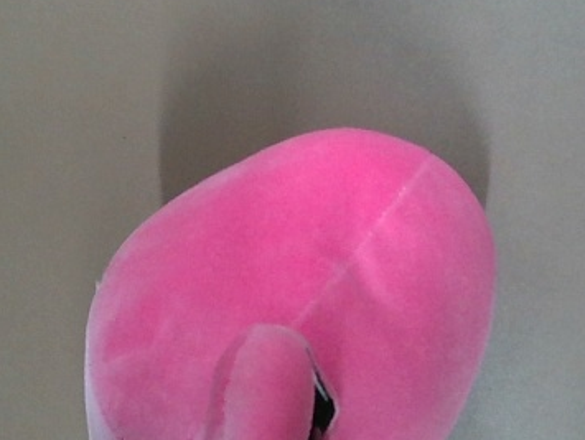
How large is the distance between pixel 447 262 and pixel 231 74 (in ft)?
0.483

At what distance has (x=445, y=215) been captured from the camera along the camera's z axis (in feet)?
0.689

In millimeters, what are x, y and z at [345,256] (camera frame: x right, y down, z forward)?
(16, 11, 188)

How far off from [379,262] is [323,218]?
0.86 inches

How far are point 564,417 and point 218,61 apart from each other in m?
0.235

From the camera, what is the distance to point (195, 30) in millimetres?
297

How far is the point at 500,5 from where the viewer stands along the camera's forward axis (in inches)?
10.26

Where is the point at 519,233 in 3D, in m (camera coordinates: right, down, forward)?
(0.101, 0.006, 0.282)

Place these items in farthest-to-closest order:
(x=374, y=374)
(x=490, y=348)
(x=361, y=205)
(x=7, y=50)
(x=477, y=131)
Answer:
1. (x=7, y=50)
2. (x=490, y=348)
3. (x=477, y=131)
4. (x=361, y=205)
5. (x=374, y=374)

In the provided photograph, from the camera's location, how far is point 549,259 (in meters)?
0.281

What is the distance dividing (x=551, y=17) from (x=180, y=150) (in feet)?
0.575

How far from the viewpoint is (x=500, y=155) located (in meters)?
0.276

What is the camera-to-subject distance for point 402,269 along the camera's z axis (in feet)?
0.631

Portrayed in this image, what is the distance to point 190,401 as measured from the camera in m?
0.168

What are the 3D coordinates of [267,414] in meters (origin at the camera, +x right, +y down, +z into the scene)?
(-0.005, 0.040, 0.131)

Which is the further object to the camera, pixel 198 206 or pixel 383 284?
pixel 198 206

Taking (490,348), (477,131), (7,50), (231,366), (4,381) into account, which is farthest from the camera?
(4,381)

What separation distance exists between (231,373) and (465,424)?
0.213 meters

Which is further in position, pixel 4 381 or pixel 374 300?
pixel 4 381

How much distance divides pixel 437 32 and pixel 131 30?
0.142 meters

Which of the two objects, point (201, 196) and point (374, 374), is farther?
point (201, 196)

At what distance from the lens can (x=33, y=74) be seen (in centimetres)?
32.5

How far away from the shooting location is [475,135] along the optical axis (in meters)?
0.276
